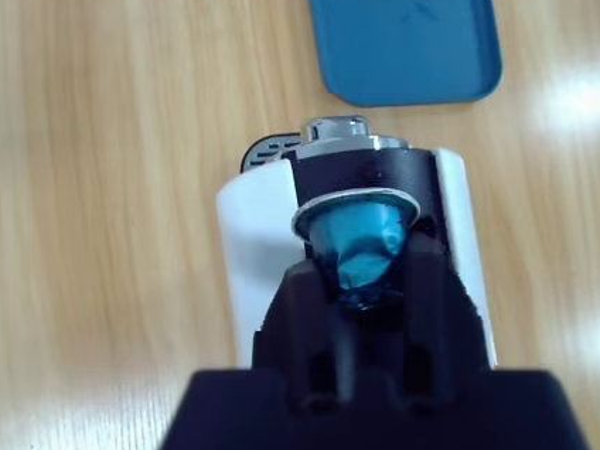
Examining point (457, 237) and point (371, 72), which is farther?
point (371, 72)

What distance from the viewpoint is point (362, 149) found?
0.463ft

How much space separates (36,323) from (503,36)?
0.46 metres

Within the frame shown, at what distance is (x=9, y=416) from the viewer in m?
0.31

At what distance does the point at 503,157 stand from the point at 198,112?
270 mm

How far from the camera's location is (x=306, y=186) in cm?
13.7

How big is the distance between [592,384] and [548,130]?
253mm

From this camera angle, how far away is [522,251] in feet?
1.21

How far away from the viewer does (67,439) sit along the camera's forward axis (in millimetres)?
313

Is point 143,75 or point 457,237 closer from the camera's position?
point 457,237

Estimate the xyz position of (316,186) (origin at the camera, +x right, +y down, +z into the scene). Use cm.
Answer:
(0.5, -1.2, 13.6)

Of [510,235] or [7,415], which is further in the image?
[510,235]

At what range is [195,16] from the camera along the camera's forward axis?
0.37 metres

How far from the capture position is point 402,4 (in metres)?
0.39

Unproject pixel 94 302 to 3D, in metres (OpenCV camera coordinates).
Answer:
(-0.148, 0.057, 0.330)

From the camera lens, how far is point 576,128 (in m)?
0.40

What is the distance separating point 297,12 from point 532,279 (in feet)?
1.04

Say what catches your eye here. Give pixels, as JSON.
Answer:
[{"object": "white box-shaped coffee machine", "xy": [245, 282]}, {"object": "small teal coffee capsule", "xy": [361, 249]}]
